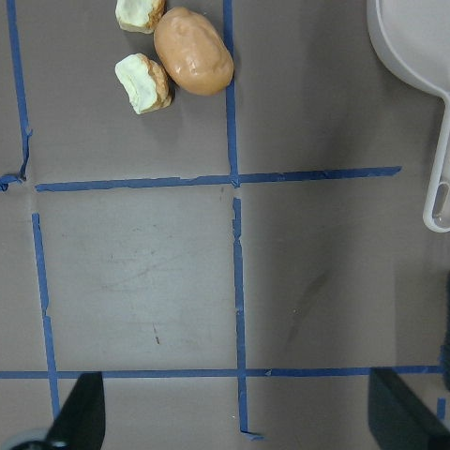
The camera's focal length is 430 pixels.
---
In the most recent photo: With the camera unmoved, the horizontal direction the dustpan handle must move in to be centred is left.
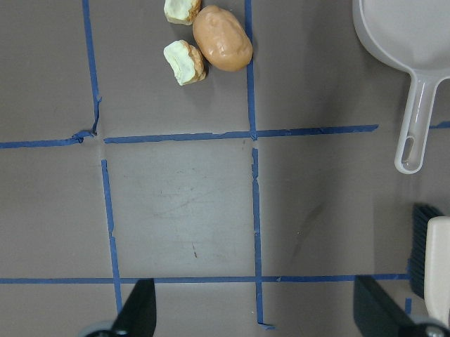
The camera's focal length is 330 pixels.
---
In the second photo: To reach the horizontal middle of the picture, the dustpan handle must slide left.
